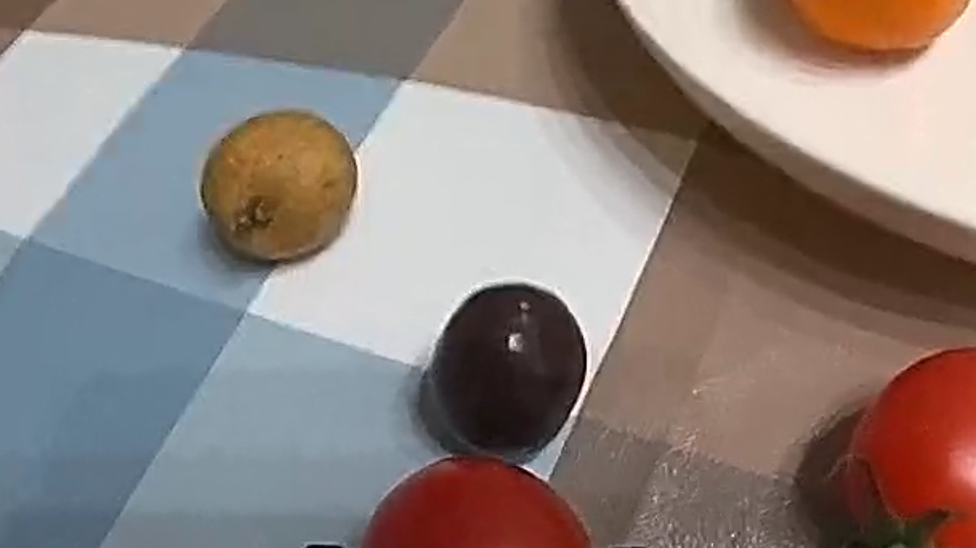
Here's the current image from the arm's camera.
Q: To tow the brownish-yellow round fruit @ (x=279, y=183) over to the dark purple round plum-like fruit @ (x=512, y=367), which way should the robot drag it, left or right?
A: right
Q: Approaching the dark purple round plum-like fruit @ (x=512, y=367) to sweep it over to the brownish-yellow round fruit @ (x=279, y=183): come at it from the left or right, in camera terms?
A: right
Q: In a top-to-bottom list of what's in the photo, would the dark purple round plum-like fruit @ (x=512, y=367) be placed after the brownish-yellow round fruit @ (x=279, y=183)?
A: yes
